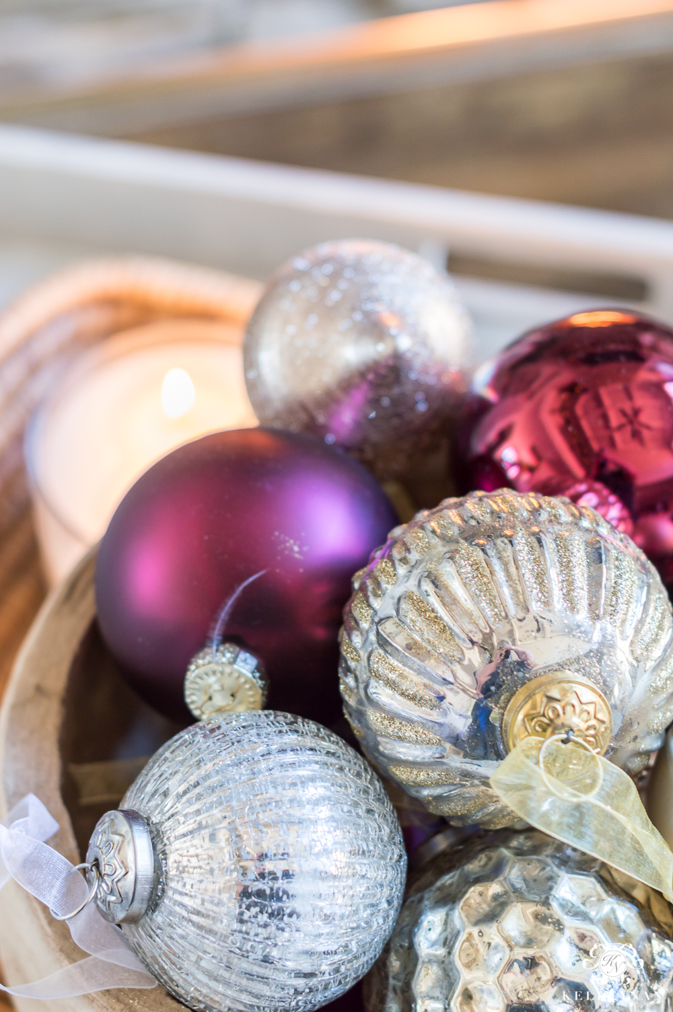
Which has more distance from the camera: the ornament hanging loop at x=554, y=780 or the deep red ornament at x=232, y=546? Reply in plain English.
I think the deep red ornament.
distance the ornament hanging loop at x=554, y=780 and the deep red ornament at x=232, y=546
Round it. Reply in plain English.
They're about 10 cm apart.
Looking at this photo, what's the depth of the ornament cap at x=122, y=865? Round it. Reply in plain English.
The ornament cap at x=122, y=865 sits about 29 cm away.
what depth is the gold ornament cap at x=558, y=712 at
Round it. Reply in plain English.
Somewhere near 29 cm.
